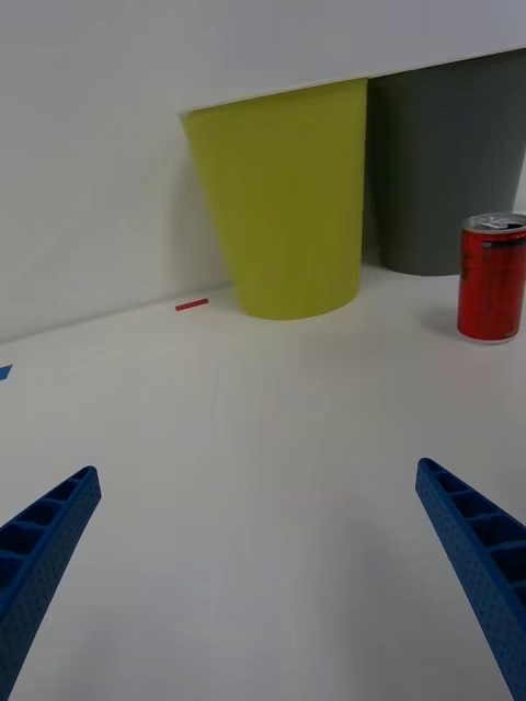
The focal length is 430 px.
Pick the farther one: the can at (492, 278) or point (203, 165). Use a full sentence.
Checking the can at (492, 278) against point (203, 165), the farther from the camera turns out to be point (203, 165).
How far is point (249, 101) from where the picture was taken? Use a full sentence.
In this image, the depth of point (249, 101) is roughly 36.8cm.
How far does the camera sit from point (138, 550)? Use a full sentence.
The distance between the lens and point (138, 550) is 25.3cm.
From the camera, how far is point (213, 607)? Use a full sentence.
The camera is separated from point (213, 607) by 21.6cm.
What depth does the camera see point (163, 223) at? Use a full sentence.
Point (163, 223) has a depth from the camera of 57.2cm.
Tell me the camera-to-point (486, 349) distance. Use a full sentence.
The distance from the camera to point (486, 349) is 37.7cm.
